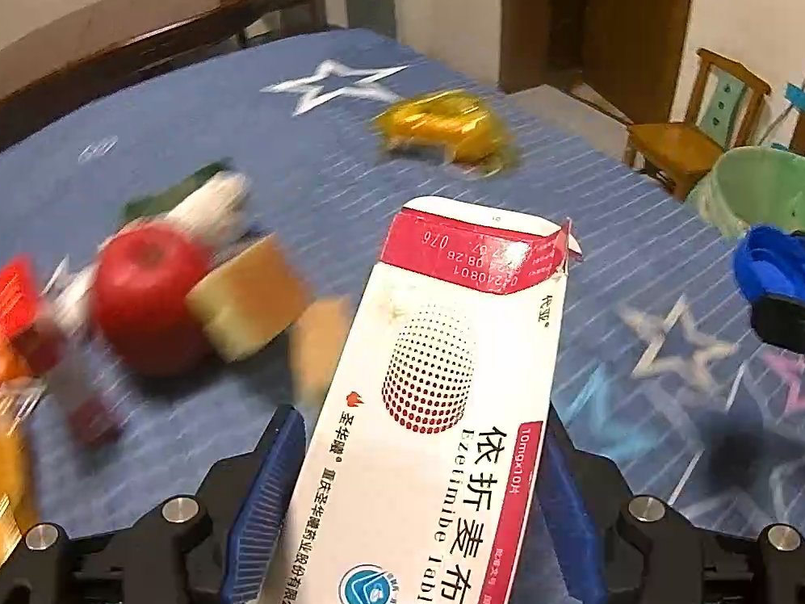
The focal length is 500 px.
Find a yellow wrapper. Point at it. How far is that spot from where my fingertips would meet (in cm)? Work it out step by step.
Where the fingertips would meet: at (413, 415), depth ≈ 13.1 cm
Yellow wrapper: at (456, 123), depth ≈ 35.4 cm
Forward = object depth − fingertip depth = 35.4 − 13.1 = 22.3 cm
Right of the fingertips ≈ 3.2 cm
Down from the fingertips ≈ -15.5 cm
Distance = √(forward² + right² + down²) = √(22.3² + 3.2² + (-15.5)²) = 27.3 cm
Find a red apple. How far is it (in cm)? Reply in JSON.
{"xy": [147, 269], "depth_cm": 21.0}
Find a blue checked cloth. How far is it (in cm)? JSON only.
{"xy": [663, 360], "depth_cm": 23.6}
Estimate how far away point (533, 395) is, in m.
0.10
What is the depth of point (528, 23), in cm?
190.8
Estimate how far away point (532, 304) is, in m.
0.12
